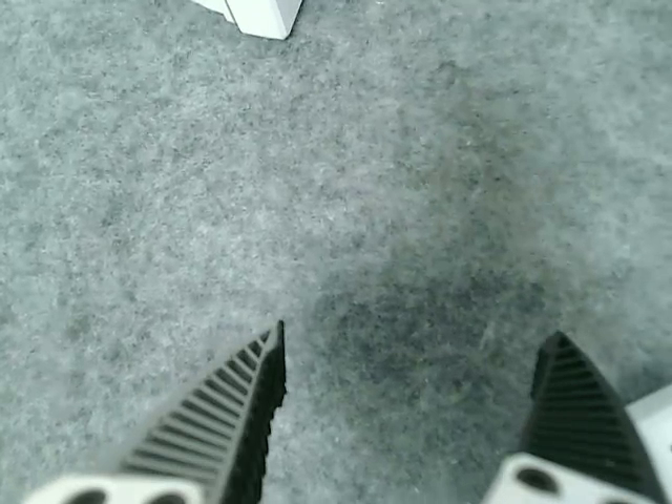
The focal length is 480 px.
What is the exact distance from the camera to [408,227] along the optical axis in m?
0.13

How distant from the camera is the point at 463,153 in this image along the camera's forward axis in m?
0.13

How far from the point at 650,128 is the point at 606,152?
13 mm

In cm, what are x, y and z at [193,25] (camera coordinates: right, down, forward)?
(-4.0, -6.9, 14.7)

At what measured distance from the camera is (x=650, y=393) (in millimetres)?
131

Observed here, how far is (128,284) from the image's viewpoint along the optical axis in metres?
0.14

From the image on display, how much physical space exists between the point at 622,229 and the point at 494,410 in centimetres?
6.1

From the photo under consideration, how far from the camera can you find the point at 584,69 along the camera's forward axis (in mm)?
130

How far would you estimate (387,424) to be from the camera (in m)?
0.14

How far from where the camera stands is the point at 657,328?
0.428 ft

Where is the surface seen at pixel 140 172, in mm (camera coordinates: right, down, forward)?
(-56, -24, 145)

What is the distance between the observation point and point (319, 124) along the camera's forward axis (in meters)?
0.14

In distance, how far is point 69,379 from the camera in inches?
5.74

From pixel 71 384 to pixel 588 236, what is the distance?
156 millimetres

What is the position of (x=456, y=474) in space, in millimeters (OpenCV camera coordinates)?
(37, 63, 134)

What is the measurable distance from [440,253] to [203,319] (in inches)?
2.84

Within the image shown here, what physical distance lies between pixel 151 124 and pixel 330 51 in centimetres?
5.9

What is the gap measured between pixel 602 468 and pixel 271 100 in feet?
0.39

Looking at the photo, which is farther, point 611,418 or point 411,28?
point 411,28

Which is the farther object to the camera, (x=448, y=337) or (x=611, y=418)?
(x=448, y=337)
